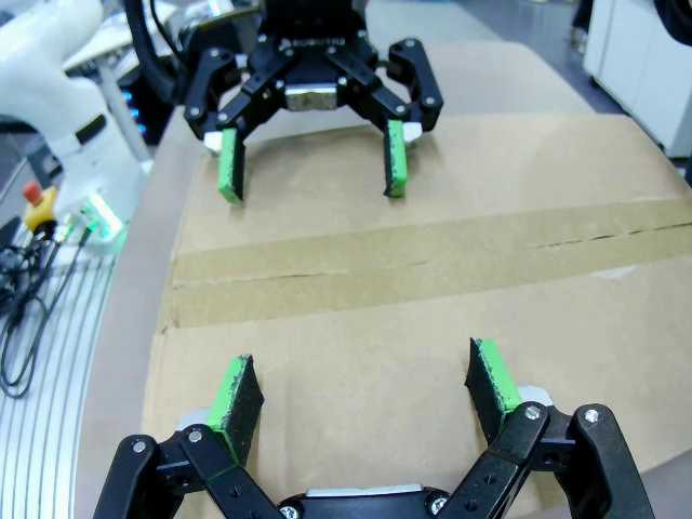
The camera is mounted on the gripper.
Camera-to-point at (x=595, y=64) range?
201.0 cm.
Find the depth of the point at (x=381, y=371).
15.8 cm.
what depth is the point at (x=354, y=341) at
16.8 cm.
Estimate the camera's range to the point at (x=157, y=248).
36.2 cm.
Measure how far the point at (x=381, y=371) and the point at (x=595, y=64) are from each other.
283.9 cm.
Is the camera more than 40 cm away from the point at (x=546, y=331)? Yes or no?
No.
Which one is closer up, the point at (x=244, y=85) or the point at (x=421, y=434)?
The point at (x=421, y=434).
